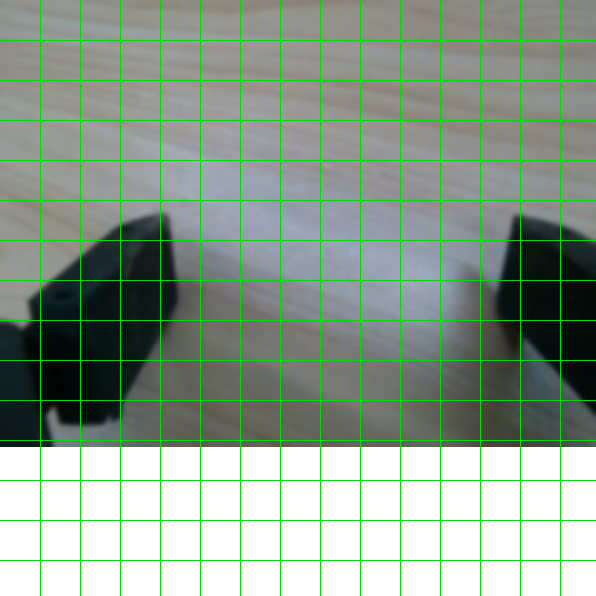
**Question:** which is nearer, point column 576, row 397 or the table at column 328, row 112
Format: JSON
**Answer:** {"result": "point column 576, row 397"}

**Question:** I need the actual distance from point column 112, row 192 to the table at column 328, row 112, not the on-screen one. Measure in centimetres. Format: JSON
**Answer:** {"result_cm": 6.9}

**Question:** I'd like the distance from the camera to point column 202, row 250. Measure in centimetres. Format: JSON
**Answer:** {"result_cm": 10.7}

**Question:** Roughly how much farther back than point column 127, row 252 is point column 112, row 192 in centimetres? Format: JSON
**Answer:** {"result_cm": 4.3}

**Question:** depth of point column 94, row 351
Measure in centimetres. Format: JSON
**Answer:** {"result_cm": 6.2}

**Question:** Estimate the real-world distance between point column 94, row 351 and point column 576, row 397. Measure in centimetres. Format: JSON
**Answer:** {"result_cm": 10.0}

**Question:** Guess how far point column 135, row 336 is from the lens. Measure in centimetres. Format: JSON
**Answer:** {"result_cm": 7.4}

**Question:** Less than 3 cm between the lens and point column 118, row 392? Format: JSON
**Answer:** {"result": false}

